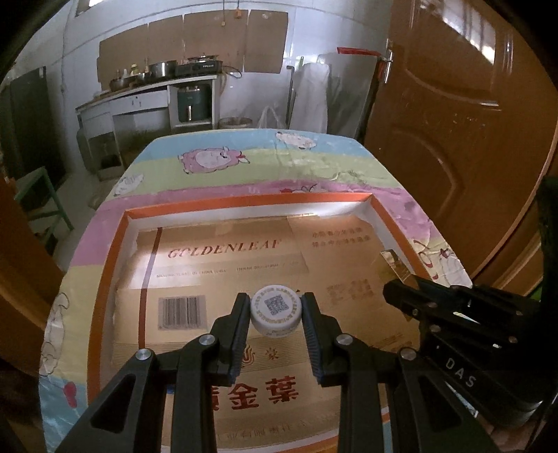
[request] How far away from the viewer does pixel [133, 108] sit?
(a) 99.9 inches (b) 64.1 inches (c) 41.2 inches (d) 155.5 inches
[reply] c
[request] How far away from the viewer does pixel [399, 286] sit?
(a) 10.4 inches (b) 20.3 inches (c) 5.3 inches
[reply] c
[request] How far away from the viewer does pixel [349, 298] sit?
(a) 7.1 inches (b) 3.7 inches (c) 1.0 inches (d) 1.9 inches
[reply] a
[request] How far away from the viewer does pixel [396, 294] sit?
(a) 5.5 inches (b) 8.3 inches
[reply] a
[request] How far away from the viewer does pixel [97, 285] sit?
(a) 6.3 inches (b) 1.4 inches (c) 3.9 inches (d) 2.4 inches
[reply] a
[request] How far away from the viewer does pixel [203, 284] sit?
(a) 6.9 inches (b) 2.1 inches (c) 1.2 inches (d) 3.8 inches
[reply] a
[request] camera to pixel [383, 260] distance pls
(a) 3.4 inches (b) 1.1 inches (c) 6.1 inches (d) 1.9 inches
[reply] c
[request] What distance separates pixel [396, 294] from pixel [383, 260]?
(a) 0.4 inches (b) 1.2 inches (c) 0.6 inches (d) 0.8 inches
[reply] b
